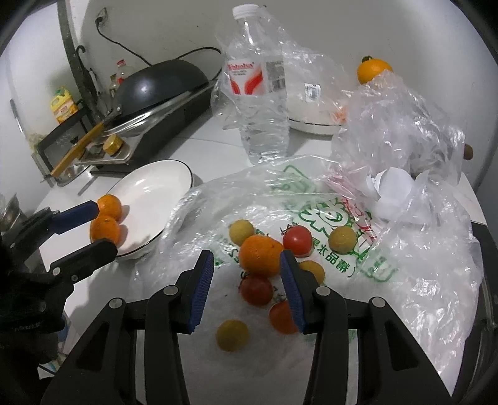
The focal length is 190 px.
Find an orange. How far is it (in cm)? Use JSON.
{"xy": [260, 252], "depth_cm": 14.4}
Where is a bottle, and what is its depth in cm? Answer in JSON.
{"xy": [255, 64], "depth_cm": 16.8}
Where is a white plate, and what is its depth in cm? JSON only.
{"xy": [152, 189], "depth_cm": 28.1}
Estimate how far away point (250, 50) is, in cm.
16.1
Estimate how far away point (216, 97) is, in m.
0.335
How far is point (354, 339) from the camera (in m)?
0.107
